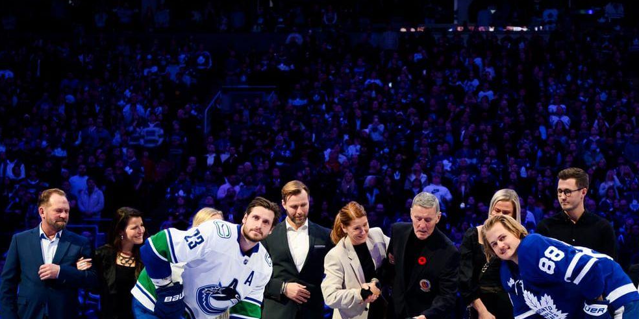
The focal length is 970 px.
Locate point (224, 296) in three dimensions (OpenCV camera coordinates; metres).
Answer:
(-0.58, 0.84, 5.92)

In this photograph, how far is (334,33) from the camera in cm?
2277

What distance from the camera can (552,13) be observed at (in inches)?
956

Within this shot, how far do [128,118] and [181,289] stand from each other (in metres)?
14.4

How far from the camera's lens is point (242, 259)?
5.95m

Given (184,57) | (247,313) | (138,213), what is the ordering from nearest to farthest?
(247,313)
(138,213)
(184,57)

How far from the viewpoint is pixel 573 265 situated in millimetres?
5386

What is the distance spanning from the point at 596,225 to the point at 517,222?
51.8 inches

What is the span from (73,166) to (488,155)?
7570 millimetres

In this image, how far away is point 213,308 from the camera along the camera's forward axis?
5986mm

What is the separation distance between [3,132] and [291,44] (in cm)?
656

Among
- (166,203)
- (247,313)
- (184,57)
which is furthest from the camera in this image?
(184,57)

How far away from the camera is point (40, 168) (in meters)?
17.9

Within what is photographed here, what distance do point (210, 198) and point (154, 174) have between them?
2.66 m

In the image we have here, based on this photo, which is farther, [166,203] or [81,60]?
[81,60]

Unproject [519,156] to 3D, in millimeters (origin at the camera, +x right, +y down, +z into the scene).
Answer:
(3513, -53, 16842)

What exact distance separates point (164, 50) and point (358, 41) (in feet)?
15.2

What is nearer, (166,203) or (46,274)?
(46,274)

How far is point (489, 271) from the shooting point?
23.3 feet

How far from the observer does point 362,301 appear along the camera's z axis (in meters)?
6.66

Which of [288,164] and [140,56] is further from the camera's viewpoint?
[140,56]

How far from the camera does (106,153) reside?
18575mm

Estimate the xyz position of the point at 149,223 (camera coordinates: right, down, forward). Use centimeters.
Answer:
(-262, 99, 1514)
